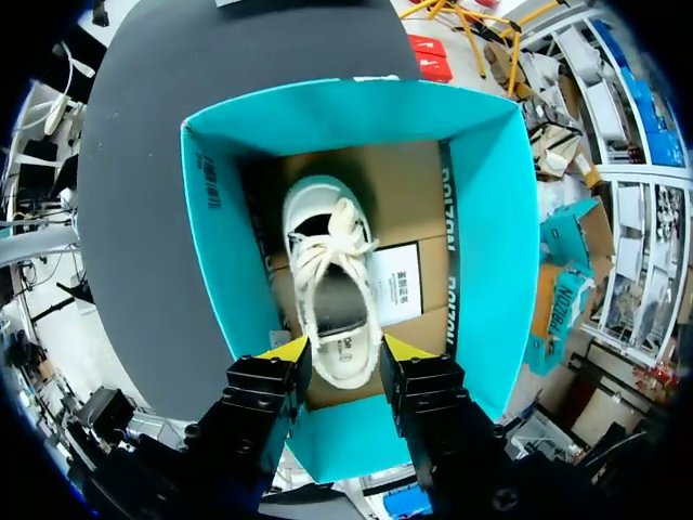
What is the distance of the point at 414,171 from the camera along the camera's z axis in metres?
0.286

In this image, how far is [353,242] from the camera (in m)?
0.205

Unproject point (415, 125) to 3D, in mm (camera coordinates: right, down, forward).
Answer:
(75, -142, 211)

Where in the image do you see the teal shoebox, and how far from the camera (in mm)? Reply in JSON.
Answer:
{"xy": [205, 270], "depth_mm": 126}

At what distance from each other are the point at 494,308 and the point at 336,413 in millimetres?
290

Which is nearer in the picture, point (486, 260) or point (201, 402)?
point (486, 260)

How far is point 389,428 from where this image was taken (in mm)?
265

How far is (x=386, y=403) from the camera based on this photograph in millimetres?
318

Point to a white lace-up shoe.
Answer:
(330,294)

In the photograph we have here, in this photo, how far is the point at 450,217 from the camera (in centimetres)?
28.8

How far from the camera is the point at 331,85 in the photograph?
0.116m

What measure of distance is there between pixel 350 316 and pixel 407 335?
0.154 meters

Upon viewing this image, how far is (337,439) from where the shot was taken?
0.260 metres

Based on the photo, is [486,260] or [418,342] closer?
[486,260]

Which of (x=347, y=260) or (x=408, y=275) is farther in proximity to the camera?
(x=408, y=275)

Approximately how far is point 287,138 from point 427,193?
0.198 metres

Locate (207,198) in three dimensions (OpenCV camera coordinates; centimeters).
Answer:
(-10.0, -4.2, 13.9)

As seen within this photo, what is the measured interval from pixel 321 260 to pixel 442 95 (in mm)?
179

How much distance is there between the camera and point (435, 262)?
317mm
